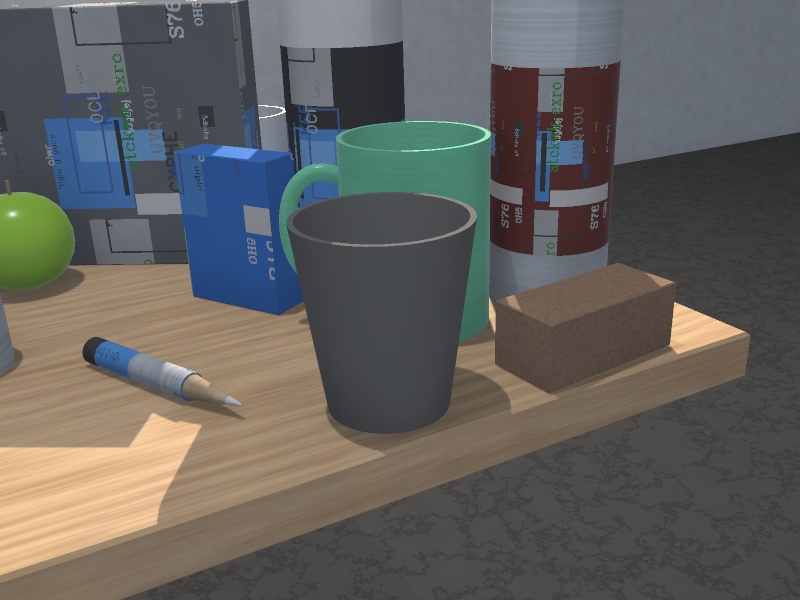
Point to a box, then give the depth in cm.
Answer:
(237, 226), 52.6 cm

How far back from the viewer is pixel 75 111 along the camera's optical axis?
1.943 ft

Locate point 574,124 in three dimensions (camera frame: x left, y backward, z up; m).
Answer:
(-0.099, -0.475, 0.100)

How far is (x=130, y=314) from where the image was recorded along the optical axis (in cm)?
54.4

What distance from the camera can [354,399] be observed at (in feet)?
1.284

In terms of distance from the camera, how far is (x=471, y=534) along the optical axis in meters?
1.651

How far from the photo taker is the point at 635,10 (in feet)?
13.876

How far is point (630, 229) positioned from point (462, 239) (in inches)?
126.67

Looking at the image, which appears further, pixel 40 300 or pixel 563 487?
pixel 563 487

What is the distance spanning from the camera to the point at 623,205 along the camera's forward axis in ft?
12.365

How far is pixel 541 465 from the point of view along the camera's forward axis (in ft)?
6.126

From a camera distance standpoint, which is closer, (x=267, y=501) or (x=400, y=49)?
(x=267, y=501)

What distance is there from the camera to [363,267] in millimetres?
354

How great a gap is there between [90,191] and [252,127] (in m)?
0.128

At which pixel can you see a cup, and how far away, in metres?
[384,302], 0.361 metres

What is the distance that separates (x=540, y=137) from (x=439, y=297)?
156 mm

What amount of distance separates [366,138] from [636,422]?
1.673m

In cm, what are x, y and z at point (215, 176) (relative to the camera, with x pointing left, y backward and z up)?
(11.5, -52.1, 7.7)

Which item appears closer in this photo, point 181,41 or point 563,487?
point 181,41
